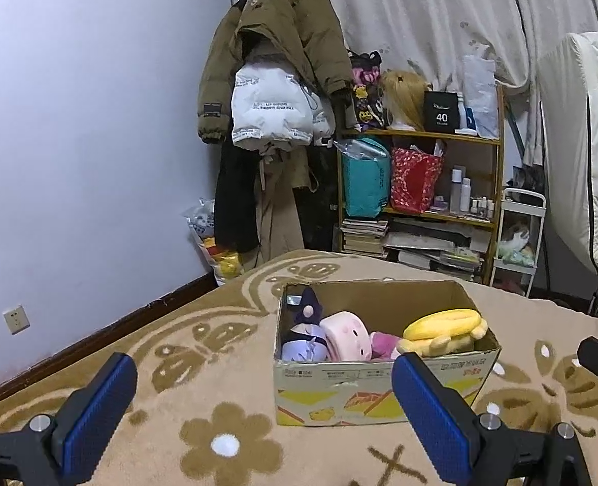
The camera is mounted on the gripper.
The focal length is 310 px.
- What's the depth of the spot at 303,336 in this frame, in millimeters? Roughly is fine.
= 337
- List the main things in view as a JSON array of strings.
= ["cardboard box", "soft toys", "floral blanket", "hanging coats", "shelf", "white cart", "curtain", "wall outlet", "gripper fingers"]
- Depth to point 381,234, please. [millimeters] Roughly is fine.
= 1304
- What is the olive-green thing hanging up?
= A jacket
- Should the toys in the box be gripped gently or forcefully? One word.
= Gently
